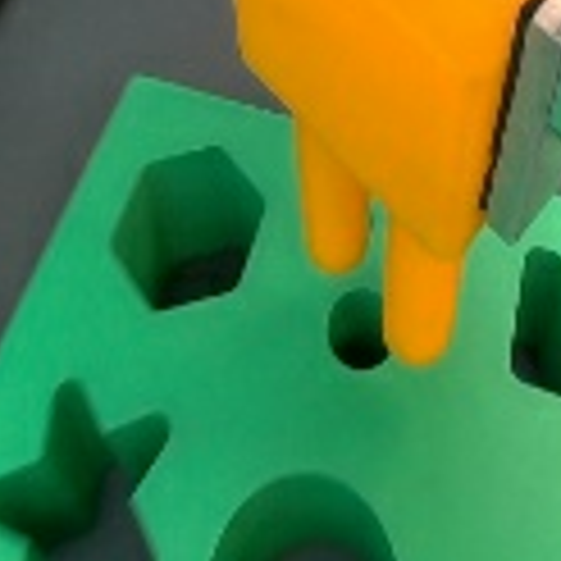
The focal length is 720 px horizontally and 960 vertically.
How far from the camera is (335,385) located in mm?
217

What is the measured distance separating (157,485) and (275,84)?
0.10 meters

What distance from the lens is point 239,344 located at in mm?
226

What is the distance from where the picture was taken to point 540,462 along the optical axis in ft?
0.66

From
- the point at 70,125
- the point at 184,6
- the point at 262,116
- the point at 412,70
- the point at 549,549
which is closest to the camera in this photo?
the point at 412,70

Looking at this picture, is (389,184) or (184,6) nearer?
(389,184)

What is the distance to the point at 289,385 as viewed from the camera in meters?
0.22

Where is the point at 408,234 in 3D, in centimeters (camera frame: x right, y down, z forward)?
(2.8, -0.8, 15.4)

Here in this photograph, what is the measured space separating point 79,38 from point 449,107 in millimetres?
289

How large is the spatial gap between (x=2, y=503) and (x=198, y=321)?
0.229ft

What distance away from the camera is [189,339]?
9.01 inches

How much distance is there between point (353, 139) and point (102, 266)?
129mm

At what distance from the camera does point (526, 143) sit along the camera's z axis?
11.5 cm

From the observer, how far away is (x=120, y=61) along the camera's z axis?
13.84 inches

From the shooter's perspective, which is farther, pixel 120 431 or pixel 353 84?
pixel 120 431

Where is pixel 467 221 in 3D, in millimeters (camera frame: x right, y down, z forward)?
(35, -8, 131)

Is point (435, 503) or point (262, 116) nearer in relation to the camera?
point (435, 503)

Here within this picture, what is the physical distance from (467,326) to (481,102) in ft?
0.39

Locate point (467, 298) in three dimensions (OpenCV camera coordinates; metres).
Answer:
(0.059, 0.004, 0.223)

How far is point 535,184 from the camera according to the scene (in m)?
0.12

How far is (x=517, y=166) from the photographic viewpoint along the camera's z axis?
118 millimetres

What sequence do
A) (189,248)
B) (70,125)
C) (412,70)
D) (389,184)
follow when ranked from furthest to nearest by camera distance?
1. (70,125)
2. (189,248)
3. (389,184)
4. (412,70)

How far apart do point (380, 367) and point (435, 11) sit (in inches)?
4.72
